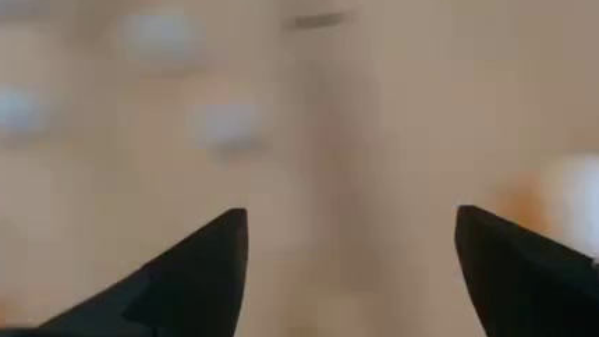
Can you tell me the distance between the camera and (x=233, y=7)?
1.411 feet

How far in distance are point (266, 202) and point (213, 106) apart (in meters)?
0.10

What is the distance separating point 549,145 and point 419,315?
0.639 feet

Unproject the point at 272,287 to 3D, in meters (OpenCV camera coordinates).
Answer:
(-0.022, 0.100, 0.386)

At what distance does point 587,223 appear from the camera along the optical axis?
1.295ft

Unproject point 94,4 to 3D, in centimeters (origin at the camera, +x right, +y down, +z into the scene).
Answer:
(-19.3, -15.4, 43.0)

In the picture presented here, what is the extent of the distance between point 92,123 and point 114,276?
5.35 inches

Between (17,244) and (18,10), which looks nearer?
(17,244)

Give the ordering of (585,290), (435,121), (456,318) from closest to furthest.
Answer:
(585,290) < (456,318) < (435,121)

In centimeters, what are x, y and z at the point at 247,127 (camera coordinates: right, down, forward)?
(-4.6, -3.7, 41.0)

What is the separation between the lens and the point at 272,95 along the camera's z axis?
41.5 centimetres

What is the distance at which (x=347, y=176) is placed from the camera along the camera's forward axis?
402 mm

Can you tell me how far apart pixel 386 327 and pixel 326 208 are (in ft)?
0.36

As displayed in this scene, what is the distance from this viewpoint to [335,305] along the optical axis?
0.38m

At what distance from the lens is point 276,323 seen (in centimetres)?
38.1

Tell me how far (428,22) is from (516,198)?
0.598 feet

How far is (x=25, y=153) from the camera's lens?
40.4 centimetres

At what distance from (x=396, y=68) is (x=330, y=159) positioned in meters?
0.11

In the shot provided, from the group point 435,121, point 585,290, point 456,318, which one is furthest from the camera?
point 435,121

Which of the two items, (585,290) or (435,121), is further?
(435,121)

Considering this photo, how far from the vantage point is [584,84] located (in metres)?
0.42

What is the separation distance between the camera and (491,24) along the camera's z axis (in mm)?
428
